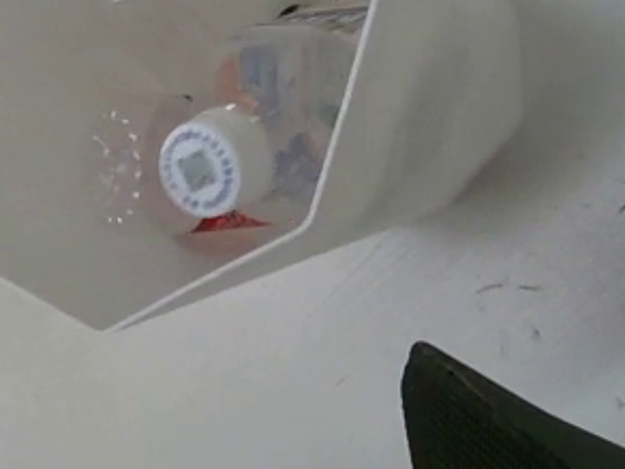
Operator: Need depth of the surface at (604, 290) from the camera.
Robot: 48.1 centimeters
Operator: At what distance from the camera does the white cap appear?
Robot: 24.3 centimeters
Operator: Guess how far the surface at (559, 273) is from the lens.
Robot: 49.1 centimeters
